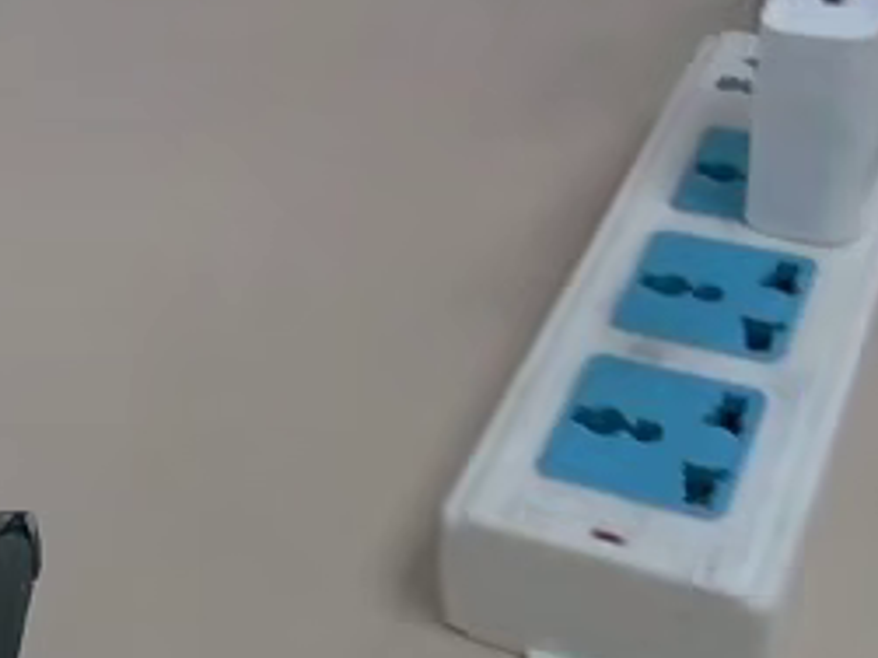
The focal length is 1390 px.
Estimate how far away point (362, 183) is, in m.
0.346
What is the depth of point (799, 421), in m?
0.236
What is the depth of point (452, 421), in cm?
28.7
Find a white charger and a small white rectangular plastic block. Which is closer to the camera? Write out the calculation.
White charger: at (834, 8), depth ≈ 25.9 cm
Small white rectangular plastic block: at (631, 596), depth ≈ 22.5 cm
Comparison: 22.5 < 25.9
Closer: small white rectangular plastic block
